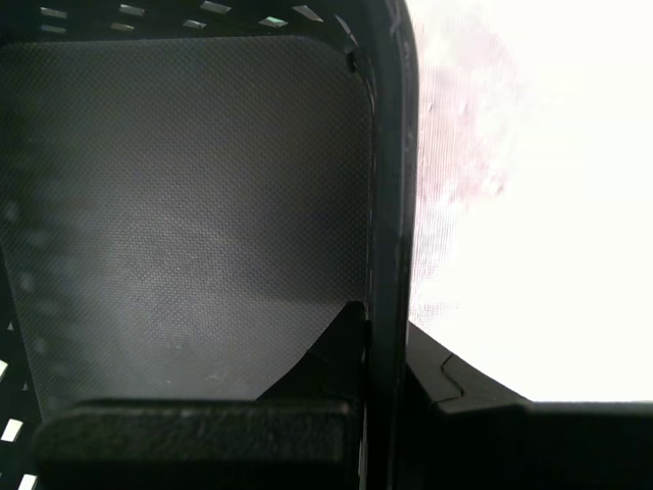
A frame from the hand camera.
### What is the depth separation between the surface at (x=293, y=381) and the surface at (x=179, y=346), the farther of the two?
approximately 0.105 meters

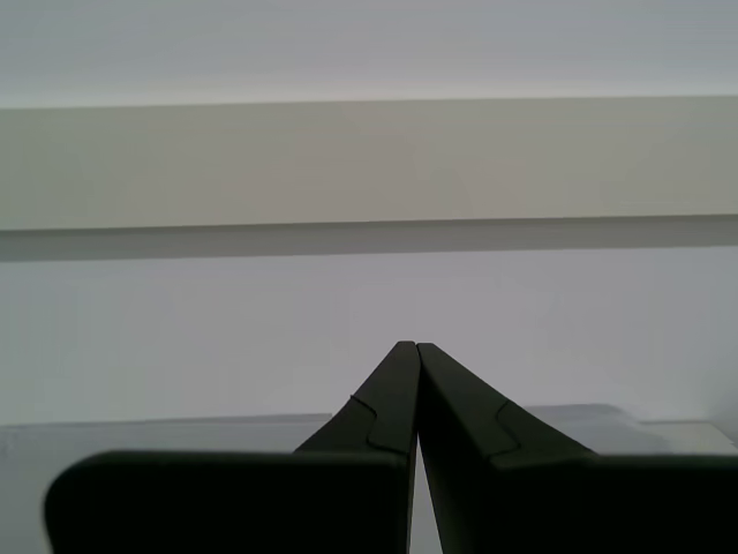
### What is the depth separation between the surface at (x=104, y=461) and the surface at (x=179, y=253), the farther of the two?
approximately 0.425 meters

